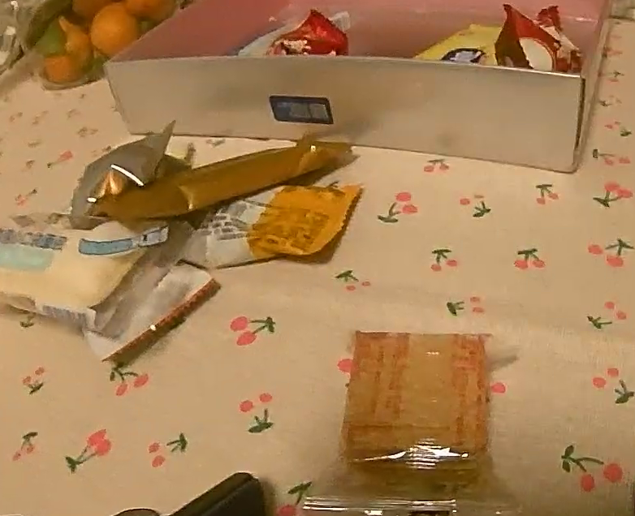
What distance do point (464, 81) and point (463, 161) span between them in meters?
0.038

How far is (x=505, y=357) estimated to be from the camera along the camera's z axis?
0.175 m

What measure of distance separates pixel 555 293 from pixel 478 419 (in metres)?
0.071

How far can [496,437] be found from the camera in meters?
0.155

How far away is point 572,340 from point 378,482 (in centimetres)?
7.6

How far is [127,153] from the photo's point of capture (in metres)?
0.242

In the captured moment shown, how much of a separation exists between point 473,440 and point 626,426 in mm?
51

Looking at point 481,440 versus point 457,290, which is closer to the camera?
point 481,440

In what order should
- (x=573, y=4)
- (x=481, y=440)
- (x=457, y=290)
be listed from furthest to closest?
(x=573, y=4)
(x=457, y=290)
(x=481, y=440)

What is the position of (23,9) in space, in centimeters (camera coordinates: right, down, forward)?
(-25.2, -20.8, 43.2)

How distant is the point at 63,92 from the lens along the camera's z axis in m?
0.440

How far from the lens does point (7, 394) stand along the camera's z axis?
0.688ft

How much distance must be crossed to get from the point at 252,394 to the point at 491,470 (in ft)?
0.249

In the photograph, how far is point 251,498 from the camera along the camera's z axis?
0.115 metres

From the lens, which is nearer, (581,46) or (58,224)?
(58,224)

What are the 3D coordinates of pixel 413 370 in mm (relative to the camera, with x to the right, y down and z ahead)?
(24, 29, 153)

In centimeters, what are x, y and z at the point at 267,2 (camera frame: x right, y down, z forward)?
(-4.6, -19.6, 43.9)

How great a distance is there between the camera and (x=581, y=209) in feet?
0.724

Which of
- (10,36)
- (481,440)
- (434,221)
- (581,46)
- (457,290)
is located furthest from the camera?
(10,36)

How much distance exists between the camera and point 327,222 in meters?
0.231

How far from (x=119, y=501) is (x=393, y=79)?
0.190m

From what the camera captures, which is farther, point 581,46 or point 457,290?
point 581,46

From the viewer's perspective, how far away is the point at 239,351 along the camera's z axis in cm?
19.7
